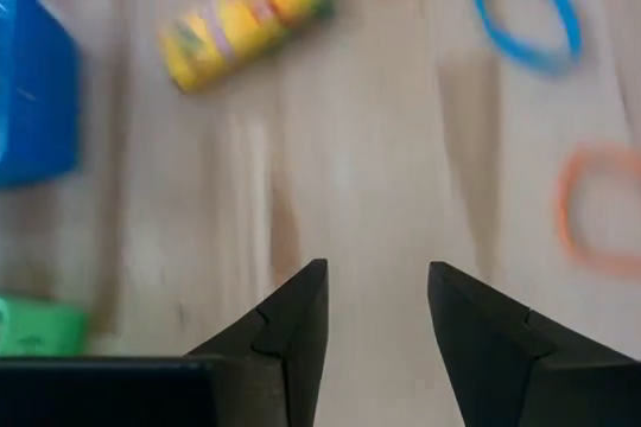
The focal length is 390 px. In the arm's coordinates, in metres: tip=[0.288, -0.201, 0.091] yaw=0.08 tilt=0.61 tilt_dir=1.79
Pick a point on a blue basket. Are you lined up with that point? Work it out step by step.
Blue basket: at (19, 45)
Where the gripper would land, going straight down: (380, 298)
Error right in the image ≈ -0.178 m
Error up in the image ≈ 0.125 m
Image right, in the arm's axes = (cos(yaw), sin(yaw)) = (cos(0.08), sin(0.08)) = (0.997, 0.080)
Image up, in the arm's axes = (-sin(yaw), cos(yaw)) = (-0.080, 0.997)
Move = error right · image right + error up · image up = -0.178 · (0.997, 0.080) + 0.125 · (-0.080, 0.997) = (-0.187, 0.110) m
Target = tip + move = (0.288, -0.201) + (-0.187, 0.110) = (0.101, -0.091) m
Distance to move = √((-0.187)² + 0.110²) = 0.217 m
Lined up (within 0.02 m)? 0.217 ≥ 0.02, so no
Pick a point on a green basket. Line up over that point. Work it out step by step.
Green basket: at (39, 327)
Where the gripper would land, going straight down: (380, 298)
Error right in the image ≈ -0.166 m
Error up in the image ≈ -0.014 m
Image right, in the arm's axes = (cos(yaw), sin(yaw)) = (cos(0.08), sin(0.08)) = (0.997, 0.080)
Image up, in the arm's axes = (-sin(yaw), cos(yaw)) = (-0.080, 0.997)
Move = error right · image right + error up · image up = -0.166 · (0.997, 0.080) + (-0.014) · (-0.080, 0.997) = (-0.164, -0.027) m
Target = tip + move = (0.288, -0.201) + (-0.164, -0.027) = (0.124, -0.228) m
Distance to move = √((-0.164)² + (-0.027)²) = 0.166 m
Lined up already (within 0.02 m)? 0.166 ≥ 0.02, so no
